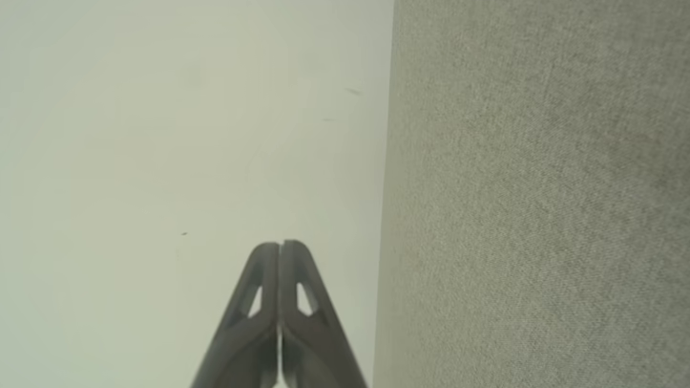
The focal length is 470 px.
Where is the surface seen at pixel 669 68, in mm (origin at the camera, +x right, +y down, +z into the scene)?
(90, -35, 141)

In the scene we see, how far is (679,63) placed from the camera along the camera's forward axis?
0.14m

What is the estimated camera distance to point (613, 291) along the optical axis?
16.2cm

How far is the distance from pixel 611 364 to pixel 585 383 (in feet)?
0.05

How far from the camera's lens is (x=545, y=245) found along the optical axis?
19.5 centimetres

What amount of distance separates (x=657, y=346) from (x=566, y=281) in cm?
4.3

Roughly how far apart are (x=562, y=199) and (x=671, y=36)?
0.214 ft

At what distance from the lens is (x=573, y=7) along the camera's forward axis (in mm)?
178

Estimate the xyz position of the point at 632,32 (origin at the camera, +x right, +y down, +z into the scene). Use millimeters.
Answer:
(87, -49, 154)

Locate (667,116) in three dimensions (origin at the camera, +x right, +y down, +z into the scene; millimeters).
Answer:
(91, -22, 141)

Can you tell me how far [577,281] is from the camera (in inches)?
7.01

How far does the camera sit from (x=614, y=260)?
0.16 metres

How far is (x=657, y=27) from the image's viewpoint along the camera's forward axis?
0.474 ft

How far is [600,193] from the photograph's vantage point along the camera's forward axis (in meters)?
0.17

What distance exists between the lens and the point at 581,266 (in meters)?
0.18
